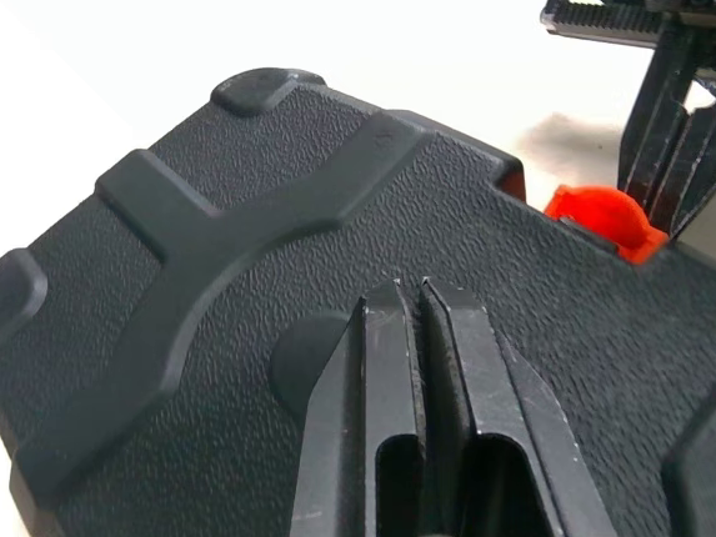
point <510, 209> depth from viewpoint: 13.0 cm
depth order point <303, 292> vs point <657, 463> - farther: point <303, 292>
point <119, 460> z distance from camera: 12.5 cm
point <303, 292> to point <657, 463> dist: 9.1 cm
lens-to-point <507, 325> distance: 11.5 cm
